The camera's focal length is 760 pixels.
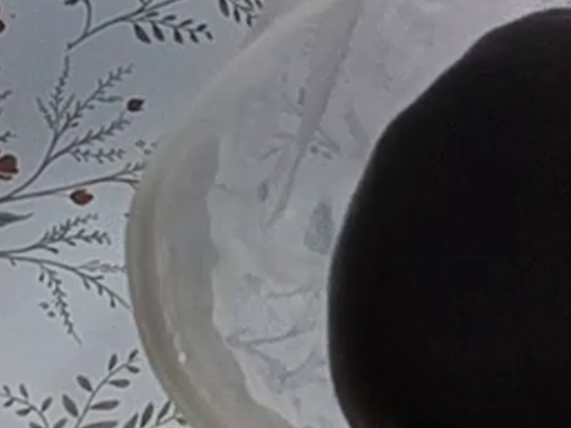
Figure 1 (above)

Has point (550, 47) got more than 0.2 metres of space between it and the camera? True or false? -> false
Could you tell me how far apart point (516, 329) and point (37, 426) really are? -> about 0.206 metres
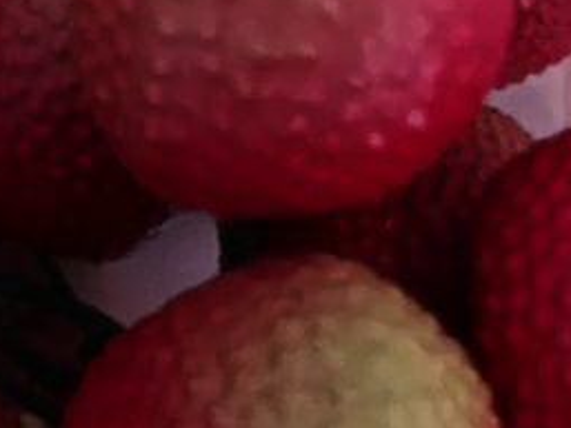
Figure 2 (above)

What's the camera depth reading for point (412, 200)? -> about 0.075 metres
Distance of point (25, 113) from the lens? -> about 0.071 metres
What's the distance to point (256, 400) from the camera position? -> about 0.053 metres
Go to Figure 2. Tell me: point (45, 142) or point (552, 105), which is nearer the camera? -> point (45, 142)
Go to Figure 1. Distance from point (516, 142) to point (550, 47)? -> about 0.013 metres
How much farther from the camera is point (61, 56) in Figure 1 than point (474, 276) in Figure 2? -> 0.211 metres
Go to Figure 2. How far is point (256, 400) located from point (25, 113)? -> about 0.038 metres
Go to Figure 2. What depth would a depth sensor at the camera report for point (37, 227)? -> about 0.079 metres
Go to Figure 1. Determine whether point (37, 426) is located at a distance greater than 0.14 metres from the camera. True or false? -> true
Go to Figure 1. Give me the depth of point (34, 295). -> about 0.253 metres
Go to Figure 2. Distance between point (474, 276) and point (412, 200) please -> about 0.010 metres
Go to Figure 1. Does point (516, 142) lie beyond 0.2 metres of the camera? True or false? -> false
